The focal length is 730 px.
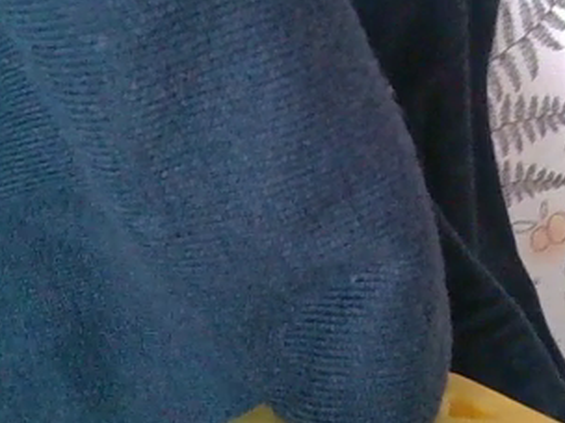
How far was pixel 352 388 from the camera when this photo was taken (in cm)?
6.7

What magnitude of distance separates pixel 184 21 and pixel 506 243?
0.486ft

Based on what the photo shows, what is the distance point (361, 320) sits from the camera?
2.58 inches

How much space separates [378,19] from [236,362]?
109mm

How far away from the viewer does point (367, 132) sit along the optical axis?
63 mm

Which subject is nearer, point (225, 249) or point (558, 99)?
point (225, 249)

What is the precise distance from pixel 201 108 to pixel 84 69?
11 mm

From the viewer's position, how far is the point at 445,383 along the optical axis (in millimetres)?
74

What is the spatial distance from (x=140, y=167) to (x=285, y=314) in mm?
18

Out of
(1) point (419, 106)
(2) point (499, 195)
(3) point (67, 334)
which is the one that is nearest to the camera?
(3) point (67, 334)

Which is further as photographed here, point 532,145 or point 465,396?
point 532,145

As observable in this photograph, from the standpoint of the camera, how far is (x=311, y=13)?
0.06 metres

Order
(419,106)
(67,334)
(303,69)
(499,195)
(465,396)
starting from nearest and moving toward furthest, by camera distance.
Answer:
(303,69)
(465,396)
(67,334)
(419,106)
(499,195)

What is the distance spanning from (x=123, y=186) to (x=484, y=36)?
133 mm

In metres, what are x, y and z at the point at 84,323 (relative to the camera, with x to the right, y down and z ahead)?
(-0.033, 0.019, 0.129)

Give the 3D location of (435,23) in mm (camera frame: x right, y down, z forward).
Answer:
(36, -44, 163)

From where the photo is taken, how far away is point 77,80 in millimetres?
64

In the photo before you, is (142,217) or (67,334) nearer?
(142,217)

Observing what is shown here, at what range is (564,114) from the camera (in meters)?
0.19

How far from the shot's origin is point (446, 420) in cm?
7.8

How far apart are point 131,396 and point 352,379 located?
7.4 centimetres

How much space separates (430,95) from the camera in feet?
0.54

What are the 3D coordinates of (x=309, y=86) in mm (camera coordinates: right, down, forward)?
(2, -10, 60)
